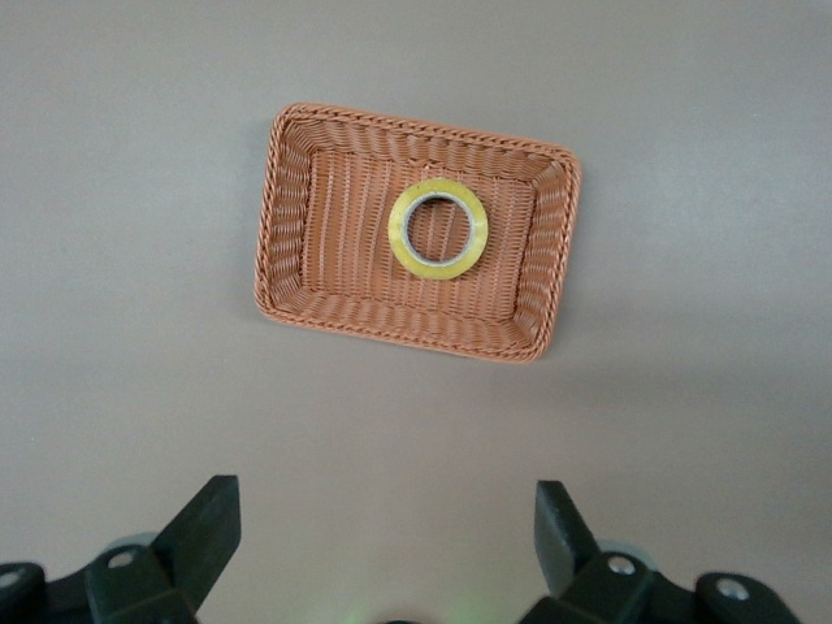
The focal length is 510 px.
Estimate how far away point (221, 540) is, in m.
0.138
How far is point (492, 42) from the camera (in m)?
0.585
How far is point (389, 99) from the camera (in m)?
0.599
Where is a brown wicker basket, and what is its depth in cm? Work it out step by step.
Pixel: (339, 168)
Endpoints: (262, 207), (566, 259)
Apparent size = sqrt((566 - 262)**2 + (259 - 207)**2) = 308 px
Real size ~ 34.4 cm
Depth = focal length * real size / apparent size = 510 * 34.4 / 308 = 57.0 cm
